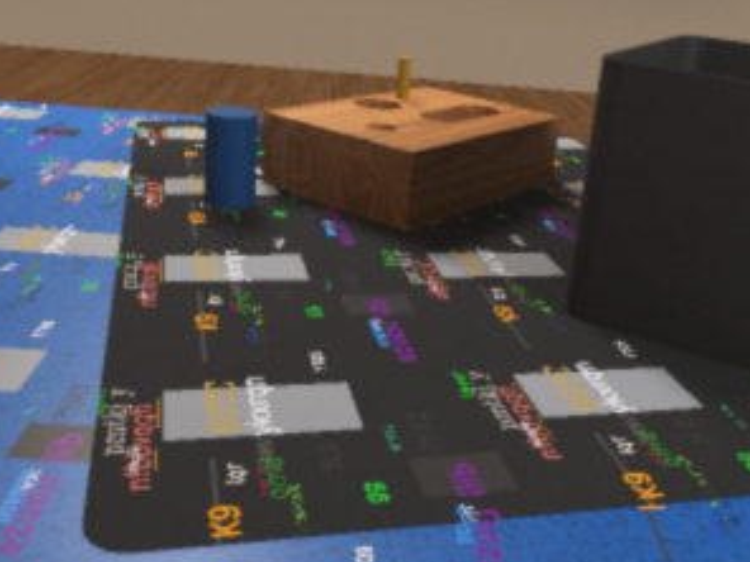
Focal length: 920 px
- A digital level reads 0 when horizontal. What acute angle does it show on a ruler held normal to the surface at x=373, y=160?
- 0°.
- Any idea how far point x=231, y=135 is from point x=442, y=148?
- 14.5 centimetres.
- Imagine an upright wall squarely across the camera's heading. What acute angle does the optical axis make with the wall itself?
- 68°.
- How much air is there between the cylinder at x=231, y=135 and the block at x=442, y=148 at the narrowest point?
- 3.3 centimetres.
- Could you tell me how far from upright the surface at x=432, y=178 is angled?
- 0°.
